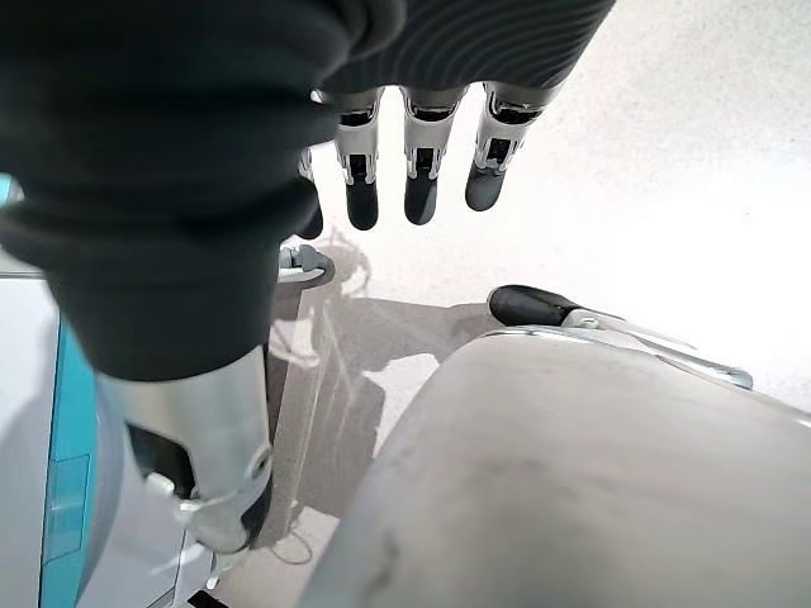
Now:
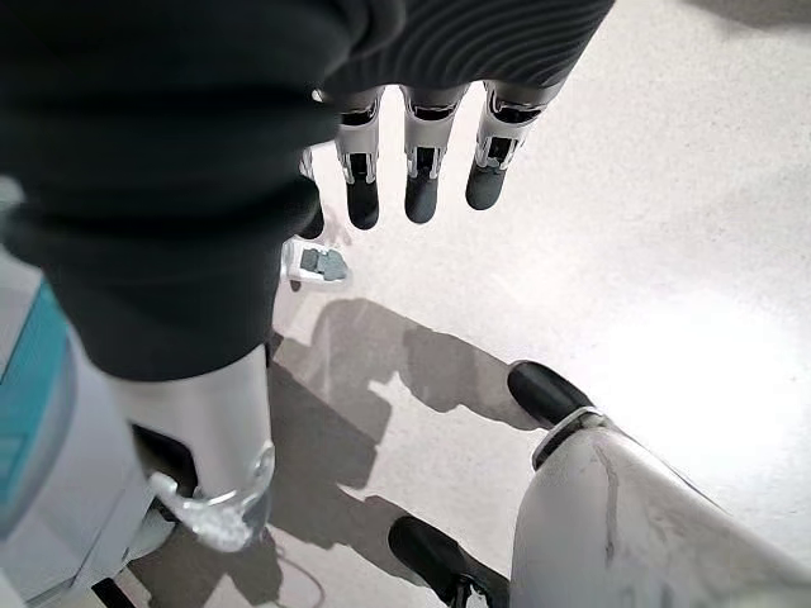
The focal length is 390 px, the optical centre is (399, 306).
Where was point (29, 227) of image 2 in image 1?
on the gripper
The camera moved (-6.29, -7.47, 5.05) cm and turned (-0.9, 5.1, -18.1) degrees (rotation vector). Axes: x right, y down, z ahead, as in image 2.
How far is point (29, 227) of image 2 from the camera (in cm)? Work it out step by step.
In image 1: it moves with the camera, so can't triangulate
Depth by eye ≈ 4.7 cm
